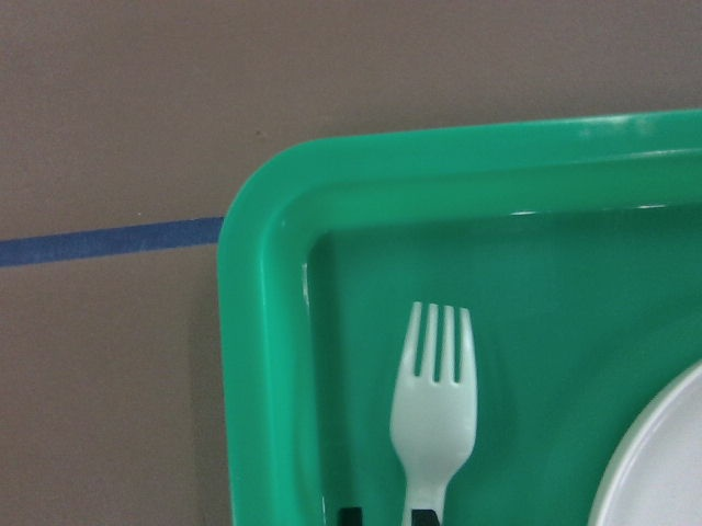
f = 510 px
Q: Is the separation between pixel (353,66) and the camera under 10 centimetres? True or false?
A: False
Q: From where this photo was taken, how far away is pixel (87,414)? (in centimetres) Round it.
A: 18 centimetres or so.
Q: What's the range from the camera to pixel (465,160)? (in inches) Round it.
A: It's roughly 6 inches from the lens.
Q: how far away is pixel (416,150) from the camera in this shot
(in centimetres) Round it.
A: Maybe 15 centimetres.
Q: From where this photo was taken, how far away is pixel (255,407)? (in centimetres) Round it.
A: About 15 centimetres.
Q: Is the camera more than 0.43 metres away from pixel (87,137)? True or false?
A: False
